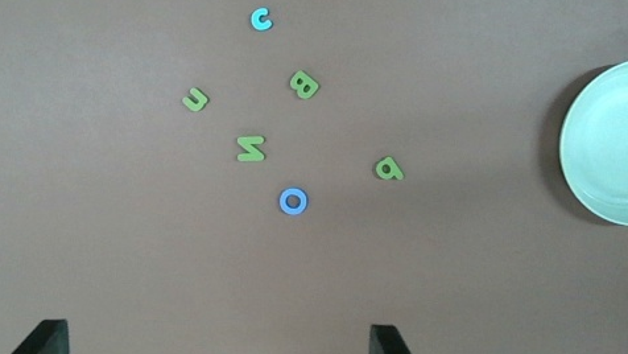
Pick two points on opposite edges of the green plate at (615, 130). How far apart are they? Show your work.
Real size ≈ 18.4 cm
Edges: (614, 68), (614, 222)
Size in pixels = 222 - 68 = 154 px
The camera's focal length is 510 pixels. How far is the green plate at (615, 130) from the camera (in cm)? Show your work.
Depth = focal length × real size / size in pixels = 510 × 18.4 / 154 = 60.9 cm
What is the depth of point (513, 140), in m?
0.622
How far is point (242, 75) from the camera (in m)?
0.617
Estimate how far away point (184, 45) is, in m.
0.613
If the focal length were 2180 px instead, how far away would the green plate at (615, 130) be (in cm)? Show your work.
Depth = focal length × real size / size in pixels = 2180 × 18.4 / 154 = 260.5 cm
